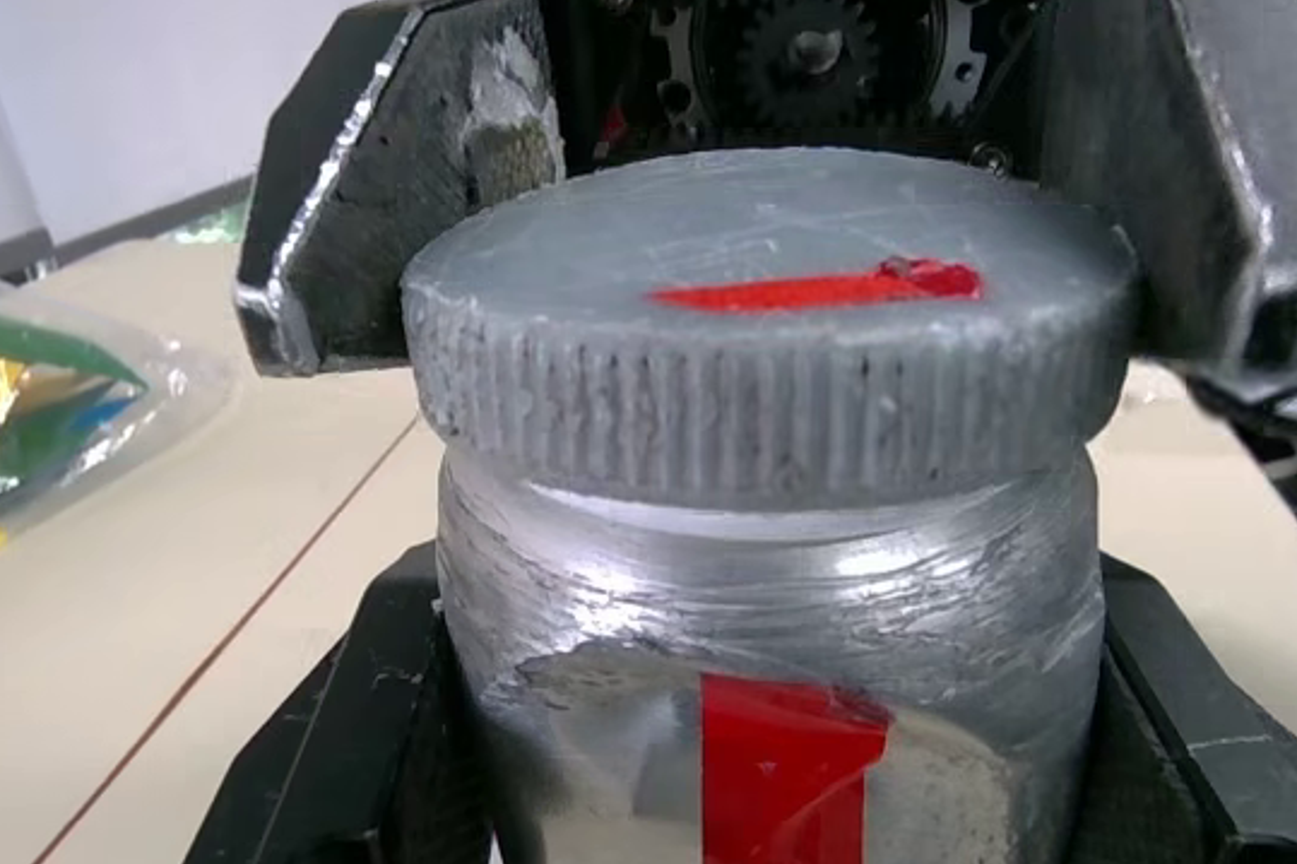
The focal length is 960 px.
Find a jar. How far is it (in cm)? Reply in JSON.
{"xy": [771, 715], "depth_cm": 5.9}
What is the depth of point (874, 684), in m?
0.058
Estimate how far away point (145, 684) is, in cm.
29.7
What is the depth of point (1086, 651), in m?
0.065
